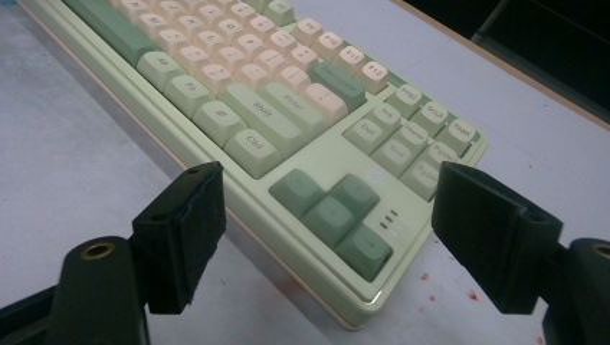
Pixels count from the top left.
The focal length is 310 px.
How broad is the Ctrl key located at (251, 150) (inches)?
0.9 inches

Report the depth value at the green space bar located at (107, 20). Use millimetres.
173 millimetres

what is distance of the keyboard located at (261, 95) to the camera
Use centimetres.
17.1 centimetres

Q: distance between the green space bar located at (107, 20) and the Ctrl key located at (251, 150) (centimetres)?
11.8 centimetres

